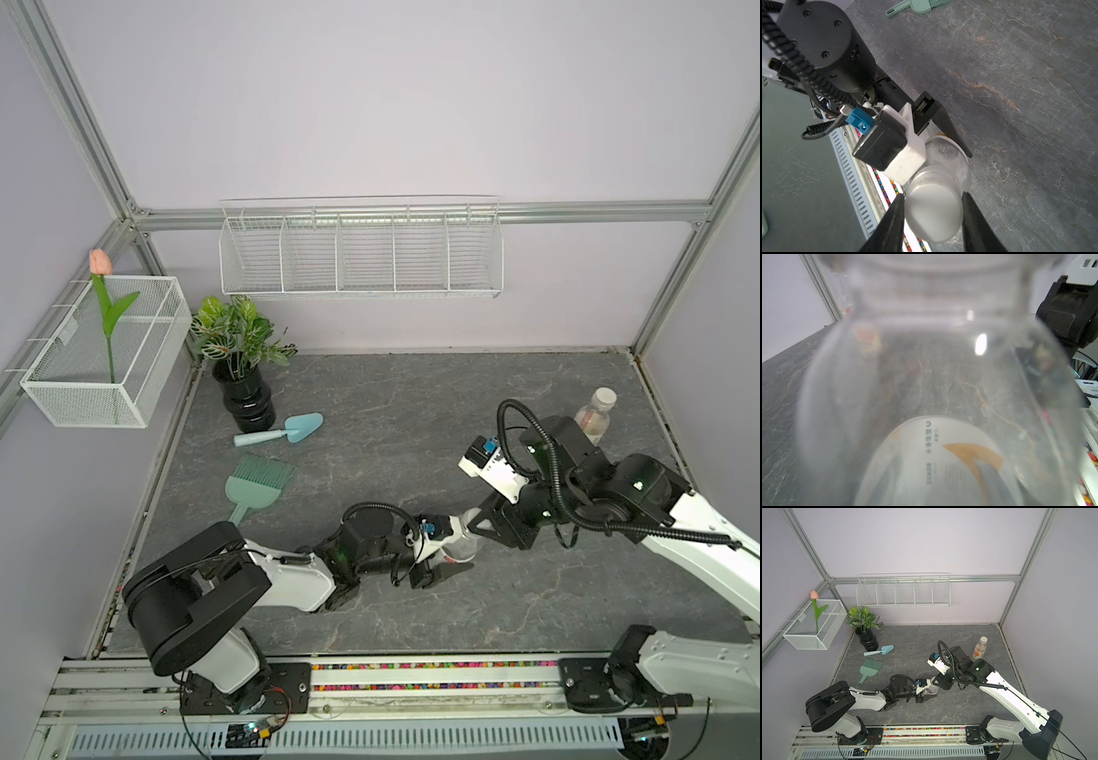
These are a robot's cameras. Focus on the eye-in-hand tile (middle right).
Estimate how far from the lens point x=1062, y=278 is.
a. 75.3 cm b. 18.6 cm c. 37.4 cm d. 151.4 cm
b
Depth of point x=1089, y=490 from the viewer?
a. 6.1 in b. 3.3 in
a
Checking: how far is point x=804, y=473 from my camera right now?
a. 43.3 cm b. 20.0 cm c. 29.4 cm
b
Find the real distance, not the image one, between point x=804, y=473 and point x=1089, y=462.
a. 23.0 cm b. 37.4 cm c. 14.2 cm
b
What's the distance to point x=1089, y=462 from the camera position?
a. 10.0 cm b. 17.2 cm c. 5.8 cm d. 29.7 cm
b
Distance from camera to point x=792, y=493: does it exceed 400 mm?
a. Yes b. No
b
